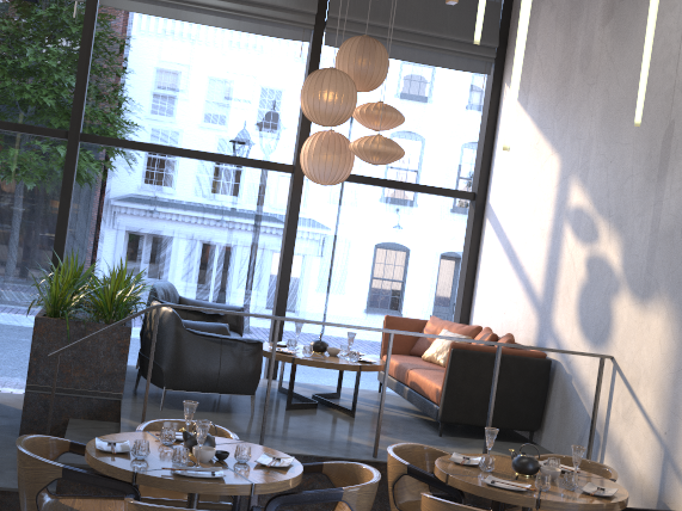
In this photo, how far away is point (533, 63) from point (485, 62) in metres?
0.85

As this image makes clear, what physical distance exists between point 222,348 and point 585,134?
326cm

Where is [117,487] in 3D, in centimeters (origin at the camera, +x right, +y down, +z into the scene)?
(-106, 110, 505)

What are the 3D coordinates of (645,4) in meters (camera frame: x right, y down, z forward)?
(2.18, -1.80, 7.52)

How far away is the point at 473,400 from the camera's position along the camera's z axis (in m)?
8.11

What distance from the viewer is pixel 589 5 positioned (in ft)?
27.9

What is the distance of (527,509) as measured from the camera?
594 centimetres

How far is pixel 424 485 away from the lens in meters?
6.54

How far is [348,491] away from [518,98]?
5.50m

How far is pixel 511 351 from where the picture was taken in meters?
8.14

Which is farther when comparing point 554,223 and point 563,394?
point 554,223

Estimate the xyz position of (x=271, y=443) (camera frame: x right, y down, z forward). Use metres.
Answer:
(-0.46, 1.25, 7.04)

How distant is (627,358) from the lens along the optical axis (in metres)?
7.10

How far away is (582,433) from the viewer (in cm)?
763

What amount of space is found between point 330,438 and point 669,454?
2335mm

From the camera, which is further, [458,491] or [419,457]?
[419,457]

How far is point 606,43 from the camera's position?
809 cm

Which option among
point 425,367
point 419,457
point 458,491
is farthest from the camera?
point 425,367

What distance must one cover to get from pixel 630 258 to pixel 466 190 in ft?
11.3

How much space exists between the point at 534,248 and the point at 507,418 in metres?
1.58

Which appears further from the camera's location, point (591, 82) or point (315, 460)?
point (591, 82)

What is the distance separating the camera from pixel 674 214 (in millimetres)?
6733

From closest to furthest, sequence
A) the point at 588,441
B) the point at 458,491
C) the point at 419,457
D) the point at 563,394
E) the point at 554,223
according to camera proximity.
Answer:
the point at 458,491, the point at 419,457, the point at 588,441, the point at 563,394, the point at 554,223
